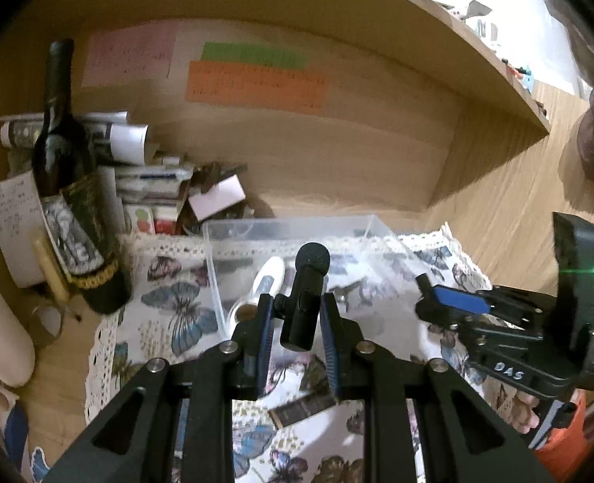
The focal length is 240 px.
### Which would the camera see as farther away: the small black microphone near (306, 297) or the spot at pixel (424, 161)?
The spot at pixel (424, 161), I'd say.

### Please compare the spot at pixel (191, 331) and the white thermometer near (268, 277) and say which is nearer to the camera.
The closer one is the spot at pixel (191, 331).

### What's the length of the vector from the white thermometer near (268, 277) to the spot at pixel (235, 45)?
Just about 31.7 centimeters.

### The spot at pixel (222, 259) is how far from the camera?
The spot at pixel (222, 259) sits about 30.9 centimeters away.

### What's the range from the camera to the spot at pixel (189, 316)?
It's roughly 23.7 centimeters from the lens.

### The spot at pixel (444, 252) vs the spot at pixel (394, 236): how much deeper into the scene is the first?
The spot at pixel (444, 252) is farther by 11.6 centimeters.

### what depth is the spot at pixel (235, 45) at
Its depth is about 24.0 centimeters.

